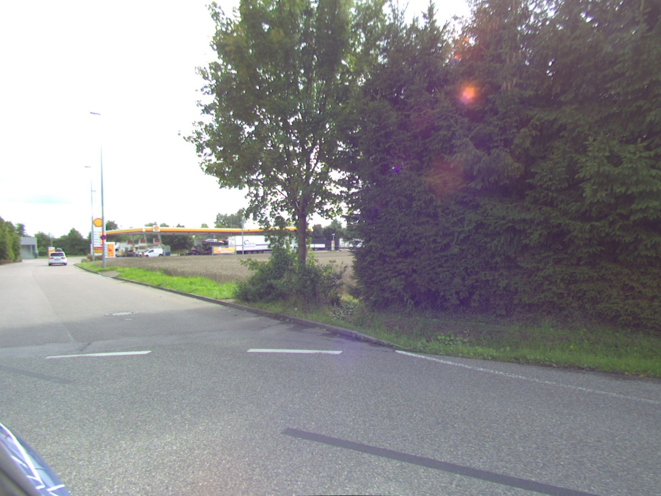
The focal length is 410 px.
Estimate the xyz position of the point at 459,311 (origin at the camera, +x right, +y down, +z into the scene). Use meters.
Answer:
(2.69, 1.29, 8.47)

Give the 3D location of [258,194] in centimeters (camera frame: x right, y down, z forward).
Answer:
(-227, -166, 1312)

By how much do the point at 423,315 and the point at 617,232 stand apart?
3874 millimetres

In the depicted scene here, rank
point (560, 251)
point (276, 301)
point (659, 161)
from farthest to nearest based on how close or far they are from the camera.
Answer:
point (276, 301) → point (560, 251) → point (659, 161)

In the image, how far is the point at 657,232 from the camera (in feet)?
20.3

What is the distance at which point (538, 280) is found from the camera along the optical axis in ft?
24.7

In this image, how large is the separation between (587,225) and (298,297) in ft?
22.8

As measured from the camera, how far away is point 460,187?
8.05 m

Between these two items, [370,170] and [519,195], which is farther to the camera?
[370,170]

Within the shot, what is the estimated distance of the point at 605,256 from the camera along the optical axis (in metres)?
6.97

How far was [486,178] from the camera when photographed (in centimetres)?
773

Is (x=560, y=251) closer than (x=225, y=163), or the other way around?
(x=560, y=251)

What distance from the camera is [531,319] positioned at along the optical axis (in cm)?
772

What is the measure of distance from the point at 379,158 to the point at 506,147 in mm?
2487

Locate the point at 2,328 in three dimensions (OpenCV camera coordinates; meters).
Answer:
(-7.25, 1.74, 9.47)

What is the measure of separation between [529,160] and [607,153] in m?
1.88

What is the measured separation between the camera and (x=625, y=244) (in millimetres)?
6695

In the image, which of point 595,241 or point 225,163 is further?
point 225,163

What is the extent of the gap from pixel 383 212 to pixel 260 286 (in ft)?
15.5

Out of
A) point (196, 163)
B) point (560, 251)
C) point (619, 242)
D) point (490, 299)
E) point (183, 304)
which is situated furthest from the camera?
point (183, 304)

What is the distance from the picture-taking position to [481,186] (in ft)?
24.9

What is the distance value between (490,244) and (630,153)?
2646 mm

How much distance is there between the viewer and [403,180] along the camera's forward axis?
8.25 m
